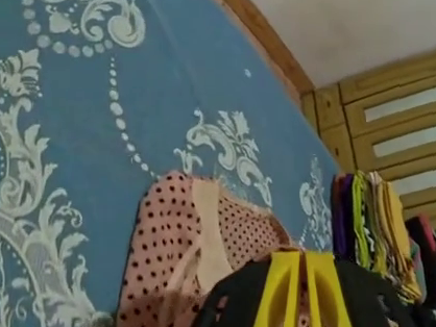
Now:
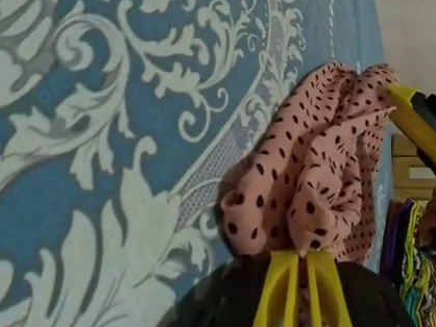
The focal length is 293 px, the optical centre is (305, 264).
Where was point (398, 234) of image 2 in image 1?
[345, 217]
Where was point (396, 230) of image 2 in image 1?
[342, 213]
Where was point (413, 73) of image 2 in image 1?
[331, 16]
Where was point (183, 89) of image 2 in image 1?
out of view
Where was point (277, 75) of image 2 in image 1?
[61, 294]
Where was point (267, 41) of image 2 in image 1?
[33, 284]
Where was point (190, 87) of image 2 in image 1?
out of view
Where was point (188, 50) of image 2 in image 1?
out of view
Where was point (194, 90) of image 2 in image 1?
out of view
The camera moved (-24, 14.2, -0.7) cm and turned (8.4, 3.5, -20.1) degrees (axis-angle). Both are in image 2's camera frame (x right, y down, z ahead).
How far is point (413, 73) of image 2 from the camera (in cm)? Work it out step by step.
Same point in image 1: (331, 16)
Lens distortion: too large to triangulate
Estimated depth ≈ 223.1 cm
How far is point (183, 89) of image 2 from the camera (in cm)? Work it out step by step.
Same point in image 1: out of view, so can't triangulate
Estimated depth ≈ 12.9 cm
